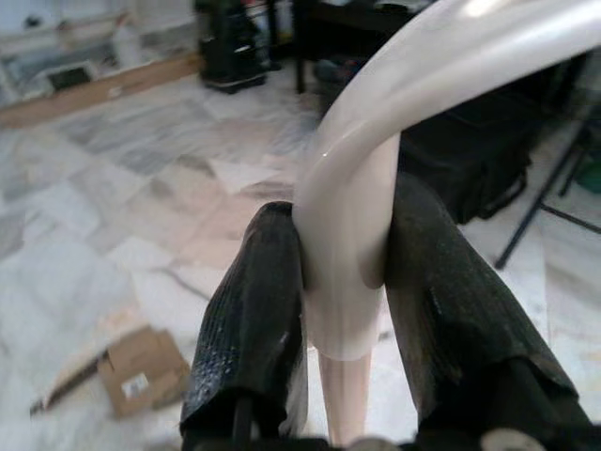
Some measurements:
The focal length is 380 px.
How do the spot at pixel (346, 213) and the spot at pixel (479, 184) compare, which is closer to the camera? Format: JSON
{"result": "spot at pixel (346, 213)"}
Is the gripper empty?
No, it's holding something.
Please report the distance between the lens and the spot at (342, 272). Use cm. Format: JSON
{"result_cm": 8.0}
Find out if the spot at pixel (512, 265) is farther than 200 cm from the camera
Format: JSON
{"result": false}
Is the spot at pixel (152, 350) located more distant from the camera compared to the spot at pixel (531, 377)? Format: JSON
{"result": true}
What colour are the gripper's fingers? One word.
Black
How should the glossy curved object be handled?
Grip it firmly on both sides, as its smooth, rounded surface could slip or twist.
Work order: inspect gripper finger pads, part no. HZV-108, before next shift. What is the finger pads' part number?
HZV-108
